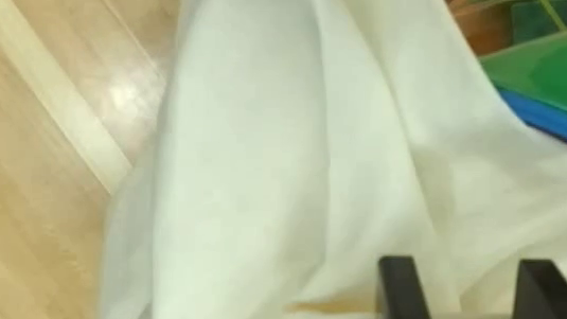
Say which is nearer to the lens: point <529, 296> or the cream cloth at <289, 109>.

Point <529, 296>

Say which is nearer to the lens: point <531, 277> or point <226, 43>.

Point <531, 277>

From the camera, how far is point <399, 33>?

0.184 metres

